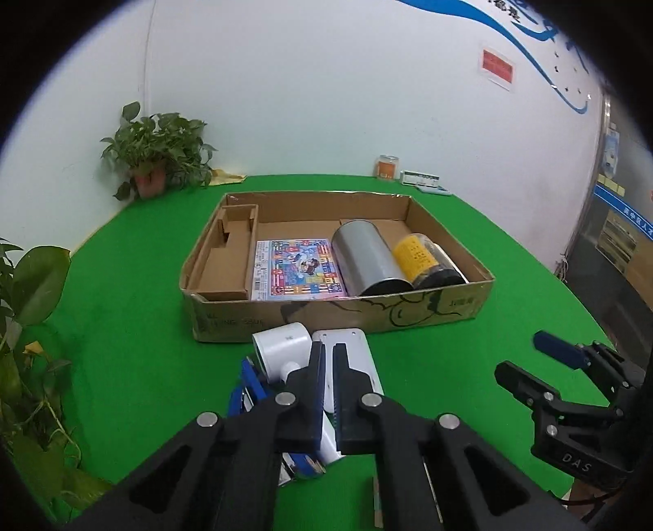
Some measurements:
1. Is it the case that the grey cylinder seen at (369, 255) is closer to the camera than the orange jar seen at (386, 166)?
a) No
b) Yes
b) Yes
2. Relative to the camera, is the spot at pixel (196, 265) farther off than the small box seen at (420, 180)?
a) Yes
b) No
b) No
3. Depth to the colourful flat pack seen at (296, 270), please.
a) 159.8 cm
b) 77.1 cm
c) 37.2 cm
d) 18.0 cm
c) 37.2 cm
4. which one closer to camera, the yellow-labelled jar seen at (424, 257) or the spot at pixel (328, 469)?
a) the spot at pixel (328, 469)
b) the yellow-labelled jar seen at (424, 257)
a) the spot at pixel (328, 469)
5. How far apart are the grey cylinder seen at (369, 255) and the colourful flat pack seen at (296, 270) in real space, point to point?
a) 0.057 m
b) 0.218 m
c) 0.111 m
c) 0.111 m
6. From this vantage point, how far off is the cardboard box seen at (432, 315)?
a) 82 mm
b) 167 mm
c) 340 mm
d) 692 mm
c) 340 mm
